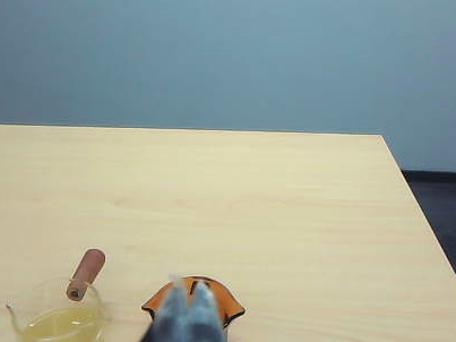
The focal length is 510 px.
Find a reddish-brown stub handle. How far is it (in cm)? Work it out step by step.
Pixel: (89, 266)
Edges: (71, 299), (99, 250)
Size in pixels = √((99 − 71)² + (299 − 250)²) = 56 px
Actual size ≈ 4.5 cm
Distance from the camera = focal length × actual size ÷ size in pixels = 510 × 4.5 ÷ 56 = 41.0 cm
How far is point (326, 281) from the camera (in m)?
0.483
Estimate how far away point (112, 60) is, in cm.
187.7
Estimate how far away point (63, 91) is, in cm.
191.9
